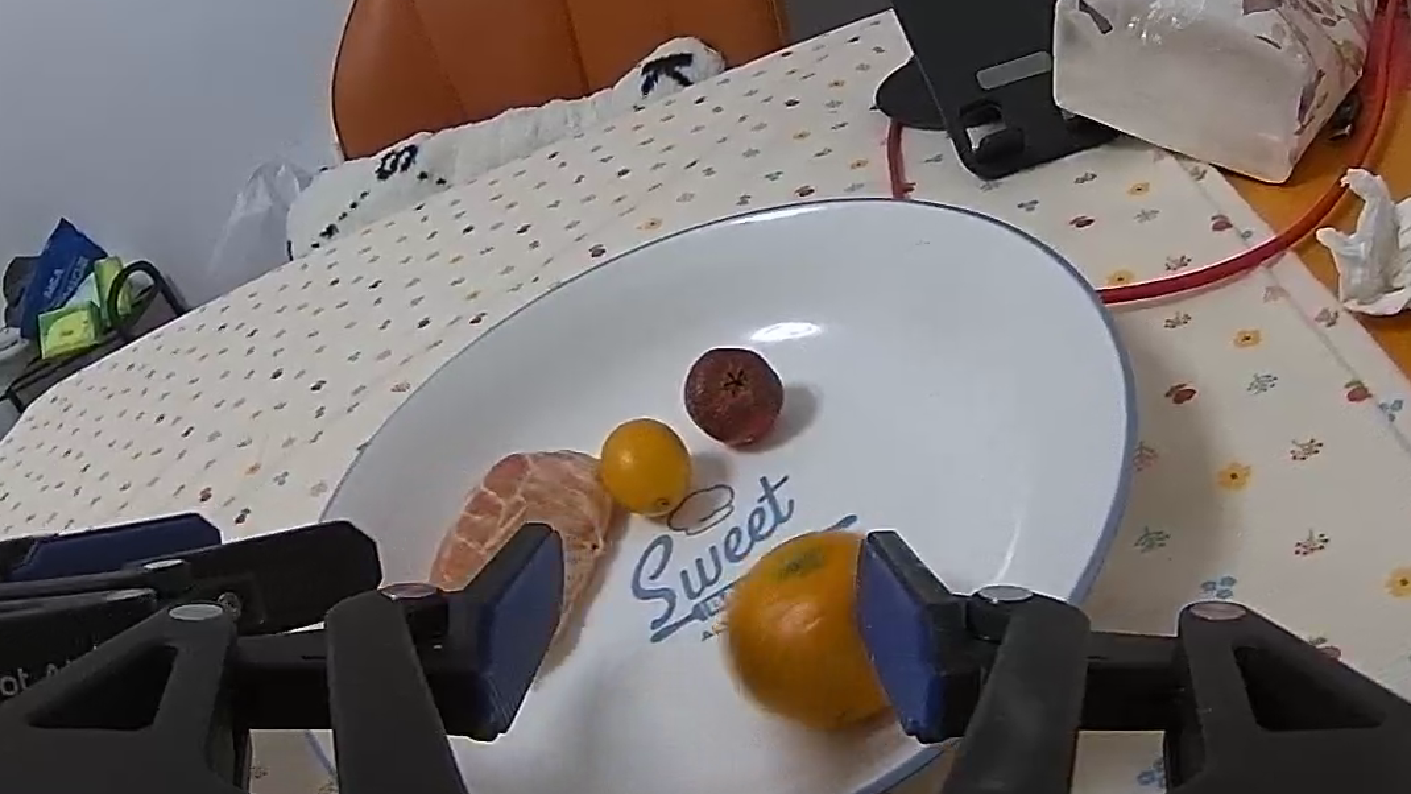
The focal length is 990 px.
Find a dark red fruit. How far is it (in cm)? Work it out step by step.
Pixel: (733, 396)
Endpoints: (697, 359), (772, 434)
Apparent span = sqrt((772 - 697)^2 + (434 - 359)^2) = 106 px
Actual span ≈ 2.8 cm
Depth = focal length * actual span / apparent span = 990 * 2.8 / 106 = 26.2 cm
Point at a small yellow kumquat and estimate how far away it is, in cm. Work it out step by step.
Pixel: (645, 466)
Endpoints: (611, 433), (681, 503)
Apparent span = sqrt((681 - 611)^2 + (503 - 433)^2) = 99 px
Actual span ≈ 2.5 cm
Depth = focal length * actual span / apparent span = 990 * 2.5 / 99 = 25.0 cm
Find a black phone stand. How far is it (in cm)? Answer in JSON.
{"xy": [981, 37], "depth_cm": 35.4}
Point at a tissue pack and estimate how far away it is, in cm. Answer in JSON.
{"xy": [1219, 37], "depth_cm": 26.1}
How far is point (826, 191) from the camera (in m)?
0.38
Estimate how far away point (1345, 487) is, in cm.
17.4
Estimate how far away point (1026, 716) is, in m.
0.07
